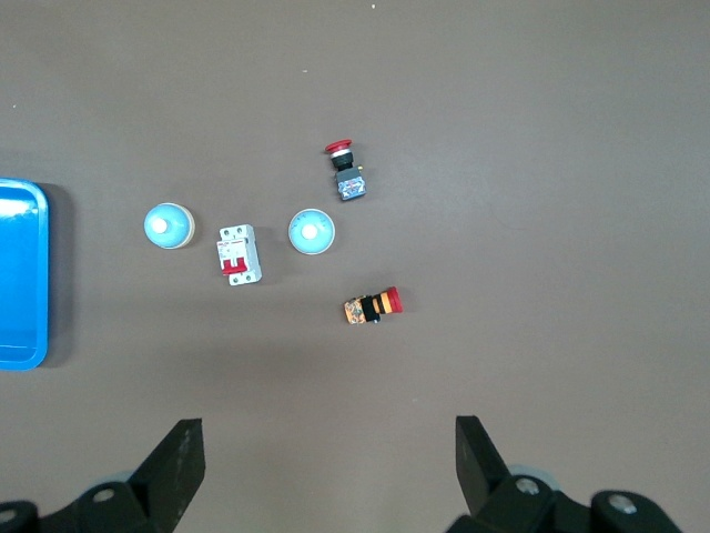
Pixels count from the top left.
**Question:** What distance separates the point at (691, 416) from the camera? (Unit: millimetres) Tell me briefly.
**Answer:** About 641 millimeters.

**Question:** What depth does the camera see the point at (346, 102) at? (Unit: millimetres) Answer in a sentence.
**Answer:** Its depth is about 595 millimeters.

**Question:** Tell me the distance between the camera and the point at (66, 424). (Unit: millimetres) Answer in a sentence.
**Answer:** The point at (66, 424) sits about 631 millimeters away.

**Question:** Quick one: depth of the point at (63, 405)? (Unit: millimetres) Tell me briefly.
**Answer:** 629 millimeters or so.

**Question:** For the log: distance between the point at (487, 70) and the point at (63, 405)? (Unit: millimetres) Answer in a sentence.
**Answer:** It's about 780 millimeters.

